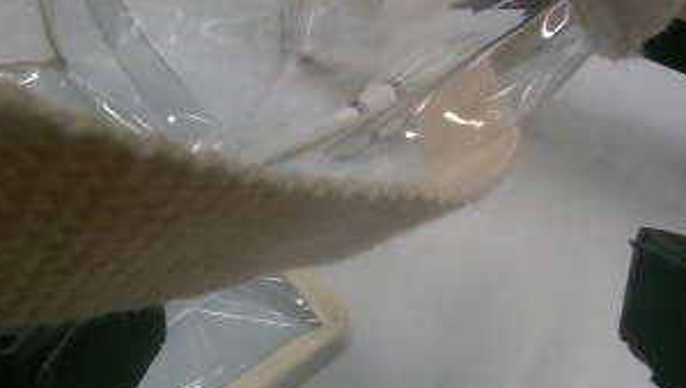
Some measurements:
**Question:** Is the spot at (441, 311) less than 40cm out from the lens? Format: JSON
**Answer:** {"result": true}

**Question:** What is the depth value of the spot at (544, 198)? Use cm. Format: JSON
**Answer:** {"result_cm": 28.2}

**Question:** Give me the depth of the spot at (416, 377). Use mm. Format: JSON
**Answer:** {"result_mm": 173}

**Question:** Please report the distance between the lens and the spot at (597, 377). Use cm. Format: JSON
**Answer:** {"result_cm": 19.1}

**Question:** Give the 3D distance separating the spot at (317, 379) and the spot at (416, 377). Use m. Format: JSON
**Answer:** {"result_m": 0.036}

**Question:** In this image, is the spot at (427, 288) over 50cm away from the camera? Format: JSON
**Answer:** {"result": false}

